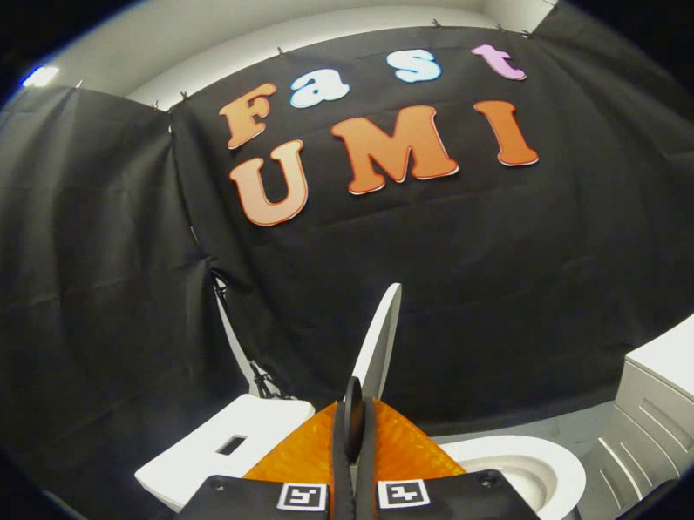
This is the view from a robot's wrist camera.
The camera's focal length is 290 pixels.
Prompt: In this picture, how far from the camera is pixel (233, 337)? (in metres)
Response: Approximately 1.248 m

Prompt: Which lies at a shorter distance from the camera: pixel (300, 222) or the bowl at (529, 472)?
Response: The bowl at (529, 472)

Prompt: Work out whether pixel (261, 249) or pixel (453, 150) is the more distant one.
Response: Pixel (261, 249)

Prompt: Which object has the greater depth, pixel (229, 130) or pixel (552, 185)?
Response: Pixel (229, 130)

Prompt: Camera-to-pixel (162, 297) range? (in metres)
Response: Approximately 0.936 m

